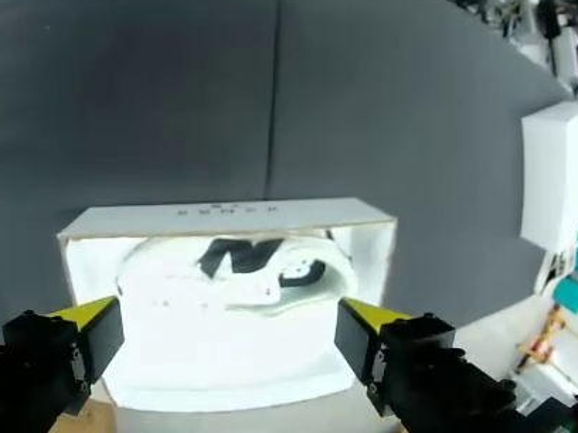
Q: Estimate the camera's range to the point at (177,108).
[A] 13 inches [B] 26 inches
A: A
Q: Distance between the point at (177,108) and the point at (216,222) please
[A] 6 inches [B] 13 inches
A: A
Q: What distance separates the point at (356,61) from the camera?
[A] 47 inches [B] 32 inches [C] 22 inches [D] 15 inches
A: D
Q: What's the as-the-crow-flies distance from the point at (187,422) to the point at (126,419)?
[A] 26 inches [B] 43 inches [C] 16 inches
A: C
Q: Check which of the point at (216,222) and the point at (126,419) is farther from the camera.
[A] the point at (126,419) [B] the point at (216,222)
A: A
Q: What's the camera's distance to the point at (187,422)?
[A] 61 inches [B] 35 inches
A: A
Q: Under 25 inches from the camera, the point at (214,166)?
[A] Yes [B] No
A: A
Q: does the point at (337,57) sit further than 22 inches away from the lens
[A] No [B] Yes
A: A
